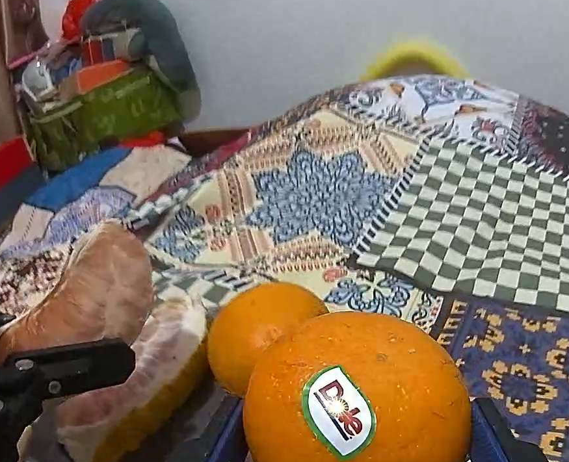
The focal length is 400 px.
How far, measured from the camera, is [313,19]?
4.026ft

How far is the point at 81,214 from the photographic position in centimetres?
83.8

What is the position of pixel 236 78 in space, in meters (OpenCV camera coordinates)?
(-0.202, -0.596, 1.494)

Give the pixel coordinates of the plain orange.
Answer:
(263, 334)

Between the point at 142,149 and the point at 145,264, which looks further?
the point at 142,149

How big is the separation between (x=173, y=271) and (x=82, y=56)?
60.08 inches

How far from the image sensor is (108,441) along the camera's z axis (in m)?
0.162

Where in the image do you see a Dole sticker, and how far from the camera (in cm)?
(357, 419), 8.1 cm

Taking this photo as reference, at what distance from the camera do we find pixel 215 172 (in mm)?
366

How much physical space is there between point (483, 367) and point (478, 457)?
0.386 ft

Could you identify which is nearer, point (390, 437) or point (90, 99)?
point (390, 437)

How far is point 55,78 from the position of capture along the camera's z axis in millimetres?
1477

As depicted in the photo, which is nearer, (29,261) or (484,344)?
(484,344)

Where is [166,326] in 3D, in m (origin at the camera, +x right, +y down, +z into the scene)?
(-0.068, 0.052, 0.220)

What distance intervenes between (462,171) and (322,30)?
3.561 feet

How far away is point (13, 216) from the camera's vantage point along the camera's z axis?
0.910 m

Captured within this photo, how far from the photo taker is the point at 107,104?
4.452 ft

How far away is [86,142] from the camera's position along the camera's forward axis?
139.7 centimetres

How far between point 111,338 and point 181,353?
6.1 centimetres
